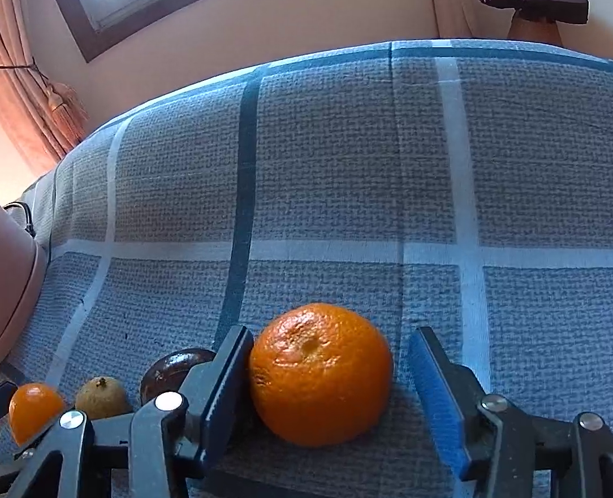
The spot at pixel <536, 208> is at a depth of 5.1in.
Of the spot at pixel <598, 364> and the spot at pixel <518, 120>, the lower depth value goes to the spot at pixel <598, 364>.
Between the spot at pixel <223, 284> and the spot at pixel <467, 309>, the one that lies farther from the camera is the spot at pixel <223, 284>.
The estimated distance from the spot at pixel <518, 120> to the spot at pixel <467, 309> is 3.6in.
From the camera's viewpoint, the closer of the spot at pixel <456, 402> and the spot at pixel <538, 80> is the spot at pixel <456, 402>.
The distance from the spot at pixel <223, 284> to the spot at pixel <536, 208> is 5.9in.
